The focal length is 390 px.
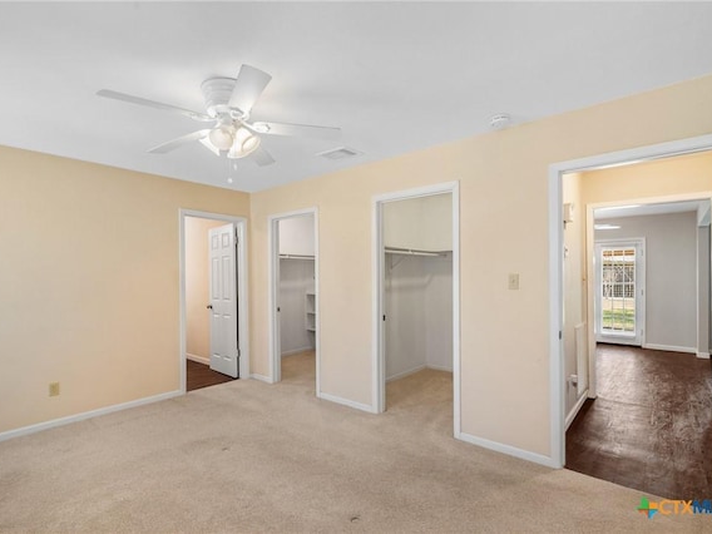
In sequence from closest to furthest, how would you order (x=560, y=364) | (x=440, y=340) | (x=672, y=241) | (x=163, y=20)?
(x=163, y=20), (x=560, y=364), (x=440, y=340), (x=672, y=241)

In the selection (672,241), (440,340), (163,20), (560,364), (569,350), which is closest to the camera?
(163,20)

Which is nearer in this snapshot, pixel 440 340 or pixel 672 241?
pixel 440 340

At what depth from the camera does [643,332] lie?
23.8ft

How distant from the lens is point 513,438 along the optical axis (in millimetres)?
2906

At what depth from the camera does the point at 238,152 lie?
2.36 m

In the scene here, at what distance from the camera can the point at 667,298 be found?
708 centimetres

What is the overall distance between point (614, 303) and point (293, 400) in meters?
6.82

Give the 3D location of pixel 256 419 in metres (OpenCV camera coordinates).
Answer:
(-0.93, 1.41, 3.55)

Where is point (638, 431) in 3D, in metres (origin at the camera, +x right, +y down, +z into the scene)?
(2.36, 1.38, 3.33)

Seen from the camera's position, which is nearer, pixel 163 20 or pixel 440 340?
pixel 163 20

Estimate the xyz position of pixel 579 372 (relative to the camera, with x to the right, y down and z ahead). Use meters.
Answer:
(2.25, 1.07, 3.99)

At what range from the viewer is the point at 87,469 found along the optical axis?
2620 mm

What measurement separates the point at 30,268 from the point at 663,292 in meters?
9.21

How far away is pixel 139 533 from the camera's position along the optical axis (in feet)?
6.52

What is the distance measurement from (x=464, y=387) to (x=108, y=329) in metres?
3.38

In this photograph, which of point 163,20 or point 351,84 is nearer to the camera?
point 163,20

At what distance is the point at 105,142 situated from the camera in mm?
3088

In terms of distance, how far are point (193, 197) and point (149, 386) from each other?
7.04 feet

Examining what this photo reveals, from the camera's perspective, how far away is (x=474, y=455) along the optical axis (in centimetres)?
288

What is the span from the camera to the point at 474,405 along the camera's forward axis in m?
3.11

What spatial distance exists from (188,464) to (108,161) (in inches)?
111

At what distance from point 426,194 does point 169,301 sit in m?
2.97
